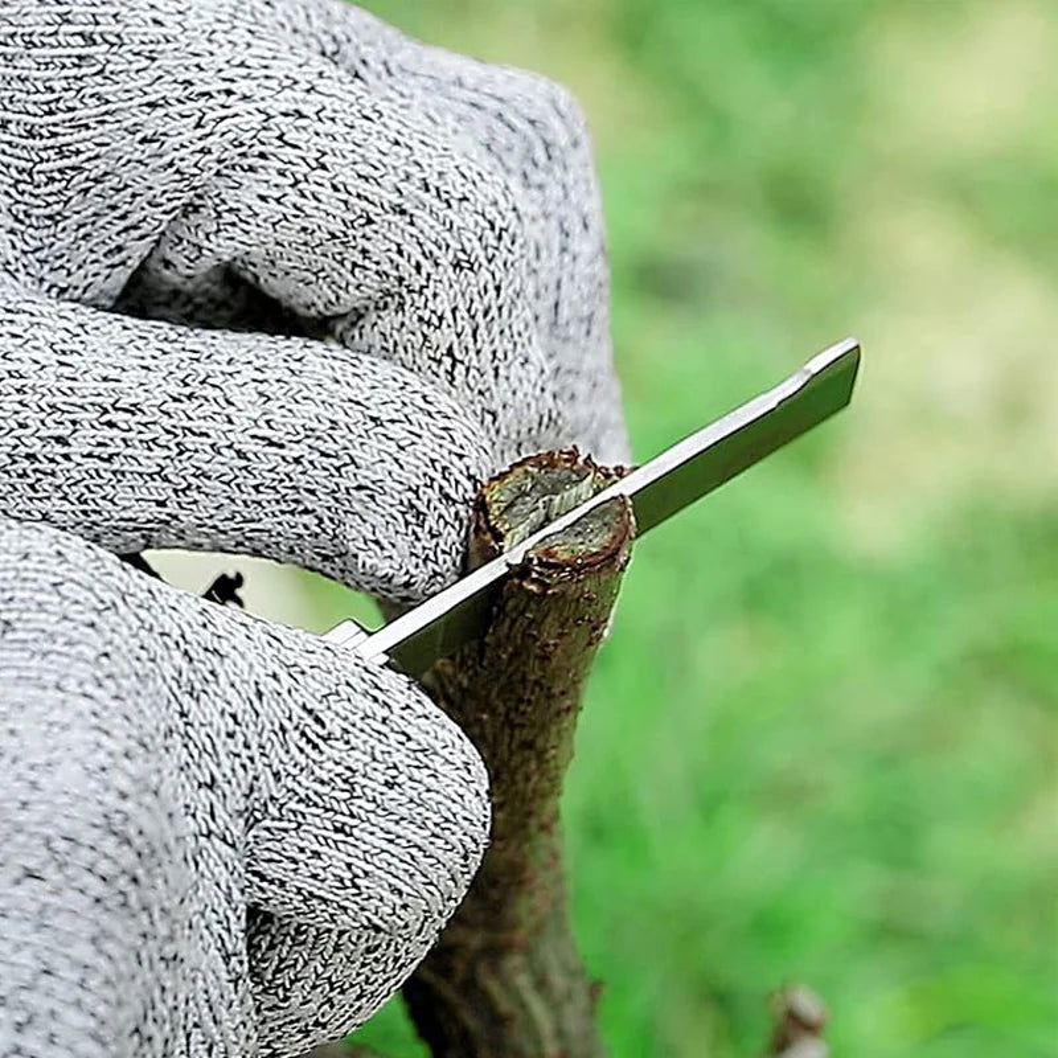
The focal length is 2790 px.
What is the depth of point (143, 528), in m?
0.236
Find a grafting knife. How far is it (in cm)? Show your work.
Pixel: (646, 497)
Edge pixels: (360, 656), (856, 366)
Size in the image = sqrt((856 - 360)**2 + (656 - 366)**2) = 575 px
Actual size ~ 5.2 cm
Distance from the camera = focal length * actual size / size in the image = 2790 * 5.2 / 575 = 25.2 cm
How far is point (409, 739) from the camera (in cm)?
22.9
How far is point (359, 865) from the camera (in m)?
0.227
